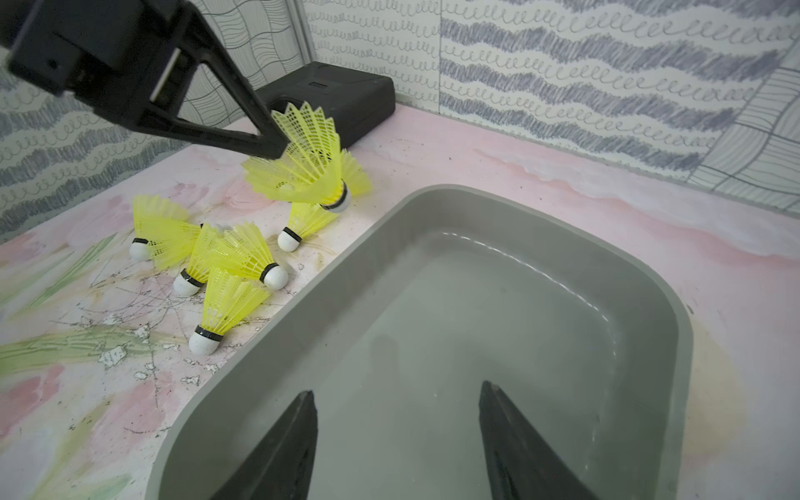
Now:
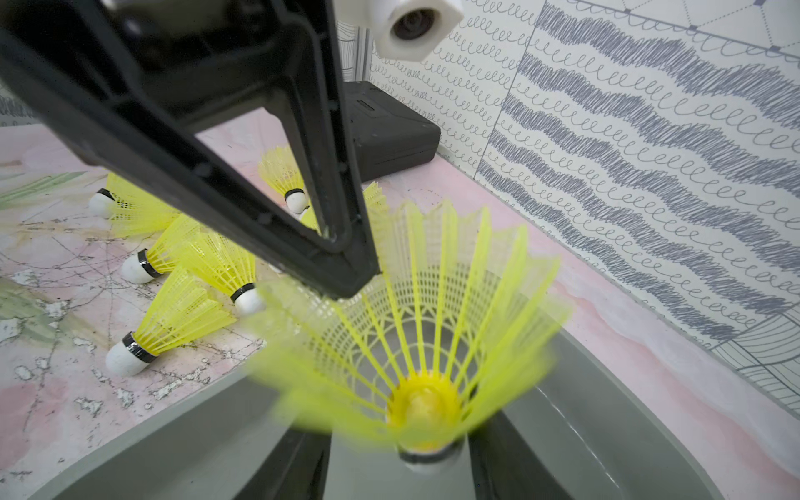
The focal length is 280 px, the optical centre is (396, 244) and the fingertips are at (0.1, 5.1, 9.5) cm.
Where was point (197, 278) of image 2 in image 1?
[229, 273]
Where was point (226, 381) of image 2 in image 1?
[285, 310]
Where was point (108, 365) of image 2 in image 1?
[193, 349]
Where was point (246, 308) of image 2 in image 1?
[273, 282]
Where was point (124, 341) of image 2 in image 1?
[196, 331]
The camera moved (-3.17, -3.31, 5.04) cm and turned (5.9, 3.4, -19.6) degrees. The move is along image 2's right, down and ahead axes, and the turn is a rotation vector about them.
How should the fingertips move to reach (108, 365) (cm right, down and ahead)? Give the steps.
In image 1: (193, 349)
Lens distortion: small
Without the rotation = (193, 349) rotated by (-5.9, -3.4, 19.6) degrees = (128, 304)
Parallax in y = 304 - 365 = -61 px
Pixels from centre = 304 - 244 = 60 px
Depth = (focal length × move down - pixels from centre × move ahead) / parallax = (280 × (-3.31) - 60 × 5.04) / (-61) = (-926.8 - 302.4) / (-61) = -1229.2 / (-61) = 20.2 cm
Right of the camera ≈ -20.8 cm
Down from the camera ≈ 8.2 cm
From the fingertips = (right, down, depth) - fingertips = (-20.8, 8.2, 20.2) - (0.1, 5.1, 9.5) = (-20.9, 3.1, 10.7) cm
Between the fingers? no
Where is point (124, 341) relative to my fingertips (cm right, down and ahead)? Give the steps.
In image 1: (196, 331)
Lens distortion: small
Without the rotation = (196, 331) rotated by (-5.9, -3.4, 19.6) degrees = (140, 286)
Parallax in y = 286 - 341 = -55 px
Pixels from centre = 286 - 244 = 42 px
Depth = (focal length × move down - pixels from centre × move ahead) / parallax = (280 × (-3.31) - 42 × 5.04) / (-55) = (-926.8 - 211.68) / (-55) = -1138.48 / (-55) = 20.7 cm
Right of the camera ≈ -20.1 cm
Down from the camera ≈ 6.7 cm
From the fingertips = (right, down, depth) - fingertips = (-20.1, 6.7, 20.7) - (0.1, 5.1, 9.5) = (-20.2, 1.6, 11.2) cm
Between the fingers? no
